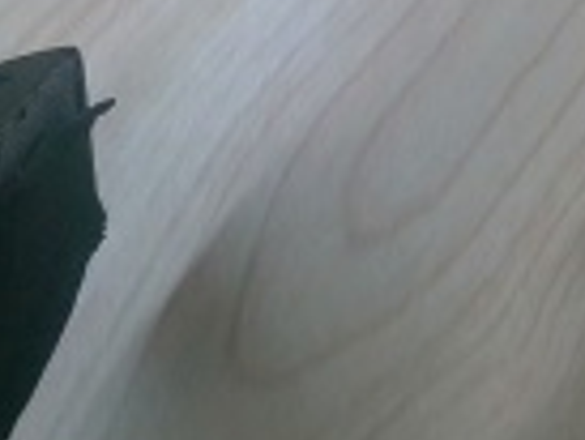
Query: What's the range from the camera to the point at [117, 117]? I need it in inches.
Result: The point at [117, 117] sits about 5.1 in away.
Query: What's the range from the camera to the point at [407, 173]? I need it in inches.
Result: The point at [407, 173] sits about 4.8 in away.
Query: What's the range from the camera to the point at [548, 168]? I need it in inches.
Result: The point at [548, 168] sits about 4.7 in away.
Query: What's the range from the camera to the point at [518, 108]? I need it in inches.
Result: The point at [518, 108] sits about 4.8 in away.
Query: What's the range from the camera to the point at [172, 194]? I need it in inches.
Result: The point at [172, 194] sits about 4.9 in away.
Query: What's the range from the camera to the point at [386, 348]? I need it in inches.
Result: The point at [386, 348] sits about 4.6 in away.
